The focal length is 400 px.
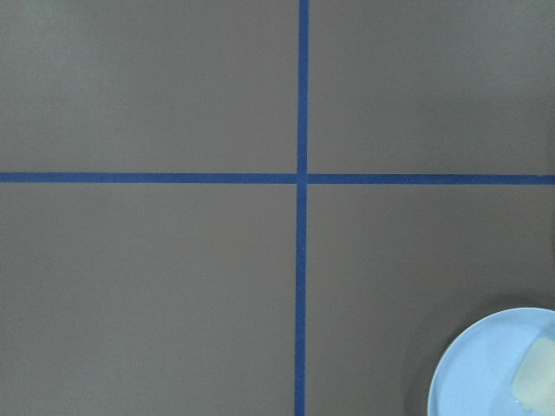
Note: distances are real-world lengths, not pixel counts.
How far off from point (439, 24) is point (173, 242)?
0.347 m

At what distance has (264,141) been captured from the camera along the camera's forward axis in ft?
1.304

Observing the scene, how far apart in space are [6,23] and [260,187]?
1.020 feet

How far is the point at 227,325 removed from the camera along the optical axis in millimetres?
389

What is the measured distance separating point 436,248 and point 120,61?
1.201 ft

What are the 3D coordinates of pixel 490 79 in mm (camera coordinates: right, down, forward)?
(215, -132, 405)

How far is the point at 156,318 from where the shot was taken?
1.280 feet

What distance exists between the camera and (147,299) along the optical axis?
1.284 ft

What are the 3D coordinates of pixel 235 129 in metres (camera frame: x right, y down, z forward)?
(-0.042, -0.079, 0.398)

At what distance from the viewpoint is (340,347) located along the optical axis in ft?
1.275

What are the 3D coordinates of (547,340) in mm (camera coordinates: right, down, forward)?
(261, 126, 386)

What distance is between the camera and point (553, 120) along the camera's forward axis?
40.3 cm

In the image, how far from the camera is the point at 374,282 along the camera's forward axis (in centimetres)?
39.3

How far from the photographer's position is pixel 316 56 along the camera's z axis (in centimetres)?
40.5

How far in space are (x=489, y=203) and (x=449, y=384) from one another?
180mm

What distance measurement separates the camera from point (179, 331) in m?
0.389

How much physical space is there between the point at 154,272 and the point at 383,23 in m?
0.339

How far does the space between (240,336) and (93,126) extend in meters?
0.254
